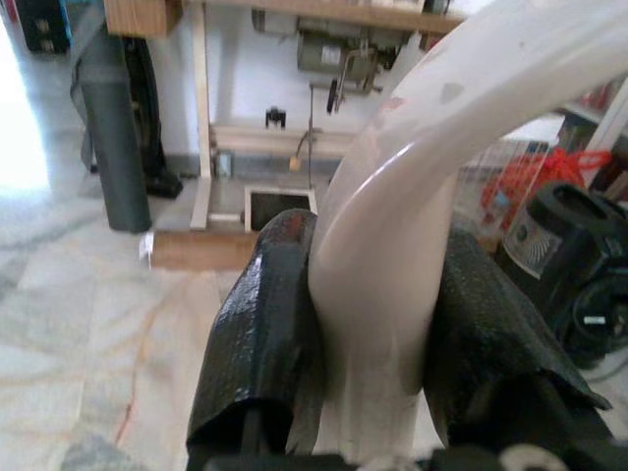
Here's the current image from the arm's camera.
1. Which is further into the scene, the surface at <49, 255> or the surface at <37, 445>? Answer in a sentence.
In this photo, of the surface at <49, 255> and the surface at <37, 445>, the more distant one is the surface at <49, 255>.
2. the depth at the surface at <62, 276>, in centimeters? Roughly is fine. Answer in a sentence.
Looking through the camera, the surface at <62, 276> is about 106cm away.
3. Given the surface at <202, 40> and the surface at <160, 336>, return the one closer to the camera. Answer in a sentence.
Comparing how far the surface at <202, 40> and the surface at <160, 336> are from the camera, the nearer is the surface at <160, 336>.
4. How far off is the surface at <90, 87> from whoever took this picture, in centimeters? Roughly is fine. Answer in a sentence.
The z-distance from the camera to the surface at <90, 87> is 98cm.
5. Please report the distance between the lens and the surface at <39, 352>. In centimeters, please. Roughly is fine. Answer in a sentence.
In this image, the depth of the surface at <39, 352> is roughly 89cm.
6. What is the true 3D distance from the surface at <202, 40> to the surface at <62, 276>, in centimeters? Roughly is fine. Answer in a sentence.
A string stretched from the surface at <202, 40> to the surface at <62, 276> would measure 76cm.
